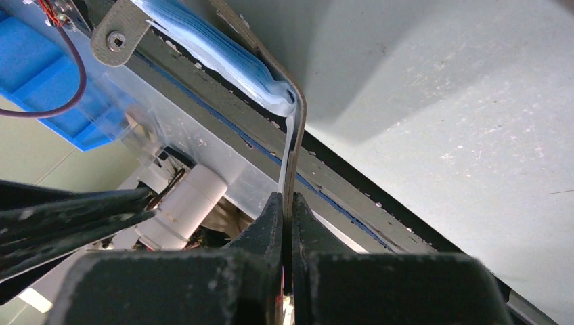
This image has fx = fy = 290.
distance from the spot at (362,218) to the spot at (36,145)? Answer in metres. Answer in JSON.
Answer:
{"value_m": 1.566}
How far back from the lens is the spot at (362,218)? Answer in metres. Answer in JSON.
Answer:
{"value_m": 0.273}
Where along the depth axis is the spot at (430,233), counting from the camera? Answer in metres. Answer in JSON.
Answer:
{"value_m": 0.225}
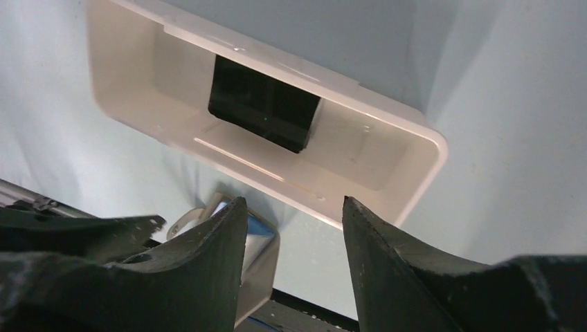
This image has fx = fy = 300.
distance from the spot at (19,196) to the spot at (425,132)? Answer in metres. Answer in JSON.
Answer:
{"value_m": 0.595}
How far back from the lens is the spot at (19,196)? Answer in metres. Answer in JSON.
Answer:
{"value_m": 0.466}
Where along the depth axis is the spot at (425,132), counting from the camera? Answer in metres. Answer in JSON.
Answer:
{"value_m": 0.175}
